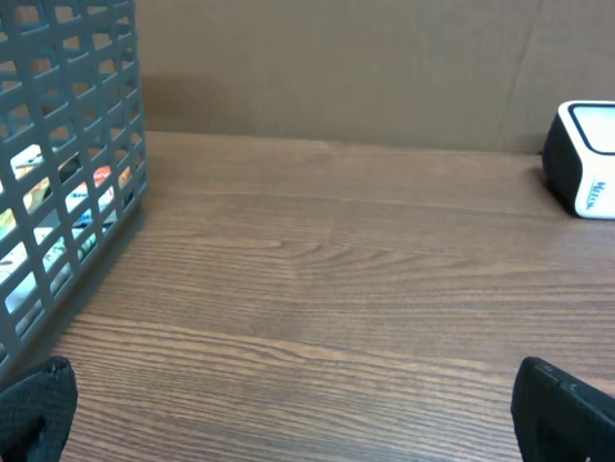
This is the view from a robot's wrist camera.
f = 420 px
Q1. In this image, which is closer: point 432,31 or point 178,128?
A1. point 432,31

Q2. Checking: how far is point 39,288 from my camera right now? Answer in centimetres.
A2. approximately 26.0 cm

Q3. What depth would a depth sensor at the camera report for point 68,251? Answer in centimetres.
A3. approximately 29.1 cm

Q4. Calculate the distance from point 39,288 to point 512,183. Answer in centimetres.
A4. approximately 50.6 cm

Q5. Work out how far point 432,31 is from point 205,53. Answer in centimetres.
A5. approximately 31.1 cm

